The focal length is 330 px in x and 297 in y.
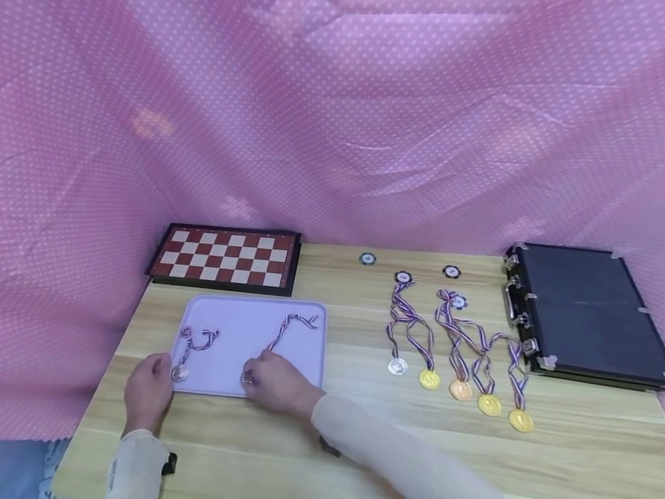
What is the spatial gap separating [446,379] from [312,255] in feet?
1.31

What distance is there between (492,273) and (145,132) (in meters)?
0.79

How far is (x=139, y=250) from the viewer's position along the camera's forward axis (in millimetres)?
725

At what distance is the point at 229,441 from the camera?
55.2cm

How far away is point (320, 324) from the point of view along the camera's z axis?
687 millimetres

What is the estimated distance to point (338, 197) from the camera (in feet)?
2.16

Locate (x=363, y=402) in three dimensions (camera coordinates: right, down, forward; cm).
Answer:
(5.4, 30.1, 59.8)

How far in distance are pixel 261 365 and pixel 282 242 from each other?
323mm

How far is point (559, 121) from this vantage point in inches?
20.13

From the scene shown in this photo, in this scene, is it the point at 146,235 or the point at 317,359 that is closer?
the point at 317,359

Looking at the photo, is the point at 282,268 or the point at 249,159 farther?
the point at 282,268

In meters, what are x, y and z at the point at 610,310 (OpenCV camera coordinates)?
(0.538, 0.133, 0.704)

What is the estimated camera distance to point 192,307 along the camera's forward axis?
2.275 ft

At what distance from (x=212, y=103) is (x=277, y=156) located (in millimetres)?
141

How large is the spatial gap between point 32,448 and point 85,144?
60.2 cm

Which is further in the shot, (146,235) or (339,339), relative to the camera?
(146,235)

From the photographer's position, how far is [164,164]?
0.63 m

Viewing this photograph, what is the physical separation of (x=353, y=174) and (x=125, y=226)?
483mm

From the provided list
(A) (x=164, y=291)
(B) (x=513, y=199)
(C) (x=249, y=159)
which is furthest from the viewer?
(A) (x=164, y=291)

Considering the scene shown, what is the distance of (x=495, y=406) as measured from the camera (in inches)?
24.03

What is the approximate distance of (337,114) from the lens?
478mm

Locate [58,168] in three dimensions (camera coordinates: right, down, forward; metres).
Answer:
(-0.431, -0.142, 0.485)

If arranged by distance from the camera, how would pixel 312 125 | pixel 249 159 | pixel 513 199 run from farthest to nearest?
pixel 513 199 → pixel 249 159 → pixel 312 125
